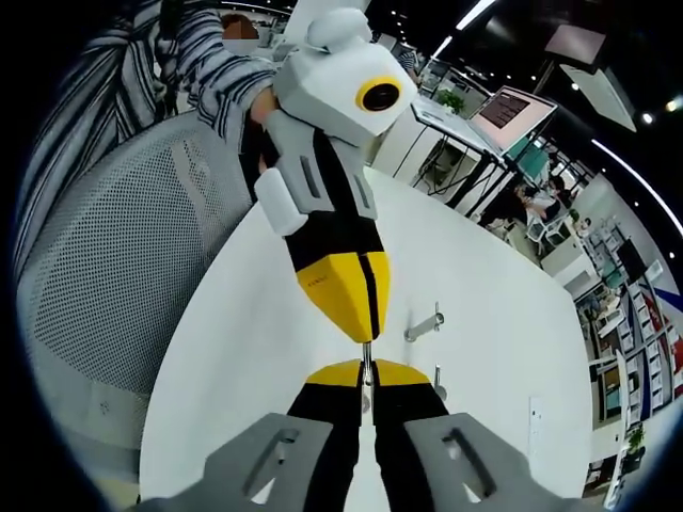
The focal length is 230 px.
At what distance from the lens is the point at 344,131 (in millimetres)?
130

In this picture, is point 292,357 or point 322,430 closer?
point 322,430

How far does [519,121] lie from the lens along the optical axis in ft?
1.293

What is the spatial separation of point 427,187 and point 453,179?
32.5 cm

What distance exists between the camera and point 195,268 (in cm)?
22.8

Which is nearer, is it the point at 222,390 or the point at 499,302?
the point at 222,390

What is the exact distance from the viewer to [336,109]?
0.350ft

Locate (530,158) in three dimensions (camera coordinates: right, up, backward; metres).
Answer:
(1.249, 0.728, -1.114)

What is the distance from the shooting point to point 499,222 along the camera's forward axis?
6.224ft

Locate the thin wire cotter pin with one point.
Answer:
(367, 351)

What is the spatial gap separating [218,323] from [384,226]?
29.5cm

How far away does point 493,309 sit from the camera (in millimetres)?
368

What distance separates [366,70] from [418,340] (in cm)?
28.8

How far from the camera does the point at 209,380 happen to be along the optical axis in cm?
16.1

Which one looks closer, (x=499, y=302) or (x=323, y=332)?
(x=323, y=332)

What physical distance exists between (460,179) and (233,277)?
2080mm

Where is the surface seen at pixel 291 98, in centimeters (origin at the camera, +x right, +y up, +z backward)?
(-3.2, 8.3, -9.1)

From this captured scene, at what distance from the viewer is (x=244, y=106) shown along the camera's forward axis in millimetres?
108
